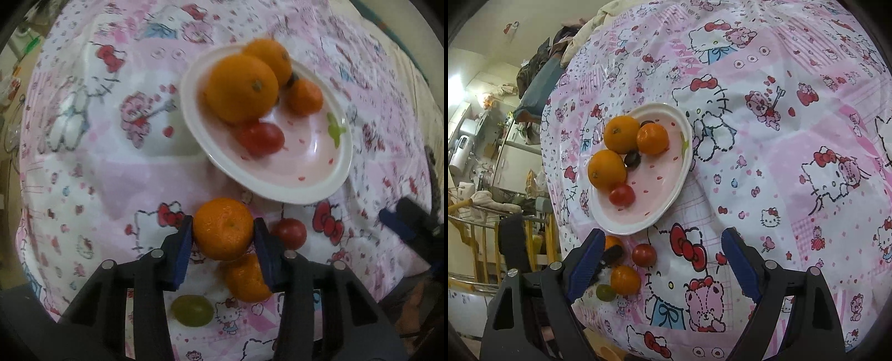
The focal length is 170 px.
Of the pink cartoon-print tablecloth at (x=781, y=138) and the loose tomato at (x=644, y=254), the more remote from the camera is the loose tomato.
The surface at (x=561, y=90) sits 44 cm from the camera.
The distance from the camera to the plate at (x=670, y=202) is 17 cm.
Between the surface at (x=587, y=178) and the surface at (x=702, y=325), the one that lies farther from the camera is the surface at (x=587, y=178).
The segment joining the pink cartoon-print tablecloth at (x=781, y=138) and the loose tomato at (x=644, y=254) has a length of 20 cm.
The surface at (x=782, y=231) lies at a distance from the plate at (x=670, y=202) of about 11 cm.
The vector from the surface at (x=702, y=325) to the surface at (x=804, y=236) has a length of 13 cm.
